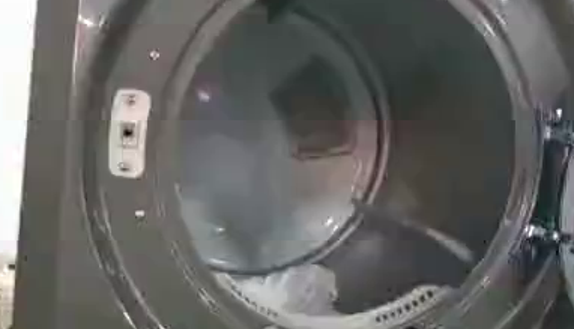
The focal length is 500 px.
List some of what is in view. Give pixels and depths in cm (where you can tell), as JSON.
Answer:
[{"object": "clothes", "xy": [290, 287]}, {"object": "dryer", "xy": [89, 131], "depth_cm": 18.1}]

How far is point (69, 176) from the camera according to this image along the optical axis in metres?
0.18

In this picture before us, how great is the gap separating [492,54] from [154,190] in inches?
6.25

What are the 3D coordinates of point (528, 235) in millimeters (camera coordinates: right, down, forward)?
(110, 32, 230)

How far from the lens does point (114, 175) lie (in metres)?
0.18

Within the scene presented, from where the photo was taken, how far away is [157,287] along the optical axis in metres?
0.19

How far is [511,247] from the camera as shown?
23.1cm

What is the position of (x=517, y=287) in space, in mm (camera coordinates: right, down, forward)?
(106, 57, 230)

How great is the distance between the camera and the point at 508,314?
8.99 inches

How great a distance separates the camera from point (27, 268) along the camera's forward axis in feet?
0.58

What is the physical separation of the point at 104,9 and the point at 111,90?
0.095 feet

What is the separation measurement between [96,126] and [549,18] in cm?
20.0

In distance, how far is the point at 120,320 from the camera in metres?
0.18

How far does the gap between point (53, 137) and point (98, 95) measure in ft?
0.07

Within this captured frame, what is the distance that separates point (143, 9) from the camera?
185 mm
